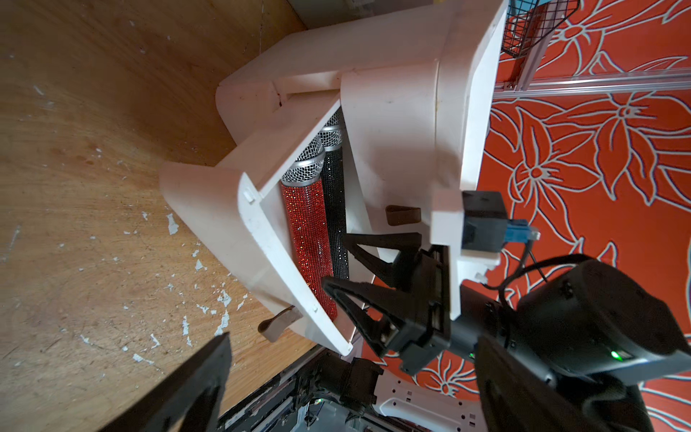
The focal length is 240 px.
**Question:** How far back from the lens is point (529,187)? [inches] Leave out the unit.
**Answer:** 28

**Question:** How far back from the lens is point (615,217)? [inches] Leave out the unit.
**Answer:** 24

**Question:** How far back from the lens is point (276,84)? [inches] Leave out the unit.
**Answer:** 9

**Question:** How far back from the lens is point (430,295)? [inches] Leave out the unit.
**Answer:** 8

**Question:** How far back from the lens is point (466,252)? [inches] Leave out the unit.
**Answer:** 7

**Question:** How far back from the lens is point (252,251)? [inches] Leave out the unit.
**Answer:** 6

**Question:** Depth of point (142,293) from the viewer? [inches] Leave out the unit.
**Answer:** 9

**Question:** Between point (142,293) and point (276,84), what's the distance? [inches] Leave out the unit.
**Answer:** 9

